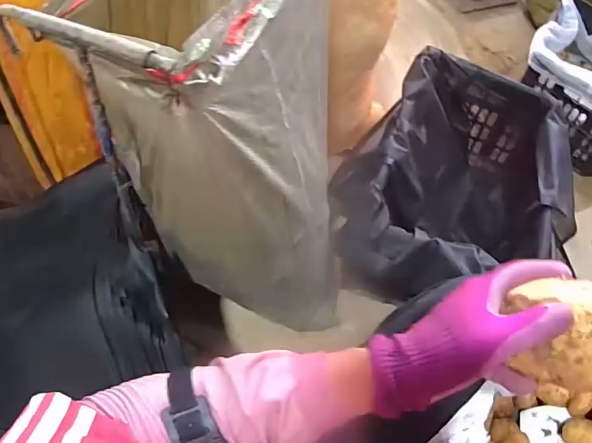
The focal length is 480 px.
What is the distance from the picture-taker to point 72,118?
2.189 feet

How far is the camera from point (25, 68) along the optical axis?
0.568m

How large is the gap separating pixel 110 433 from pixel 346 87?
680 millimetres

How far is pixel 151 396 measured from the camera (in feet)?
1.055

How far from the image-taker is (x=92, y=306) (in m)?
0.582

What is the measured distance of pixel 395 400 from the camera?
0.302 m

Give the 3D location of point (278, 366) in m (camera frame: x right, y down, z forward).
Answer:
(-0.013, 0.100, 0.322)

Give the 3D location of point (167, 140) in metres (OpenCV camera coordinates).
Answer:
(-0.119, -0.074, 0.427)

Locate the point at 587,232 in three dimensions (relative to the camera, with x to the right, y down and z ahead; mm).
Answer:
(768, 34, 1107)

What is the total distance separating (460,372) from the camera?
0.278 m

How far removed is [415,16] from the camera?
4.860ft

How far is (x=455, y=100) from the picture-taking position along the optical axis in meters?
1.055

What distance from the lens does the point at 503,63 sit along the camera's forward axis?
56.11 inches

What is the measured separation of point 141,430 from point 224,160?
0.256 meters

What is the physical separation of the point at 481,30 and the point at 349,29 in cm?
112.5
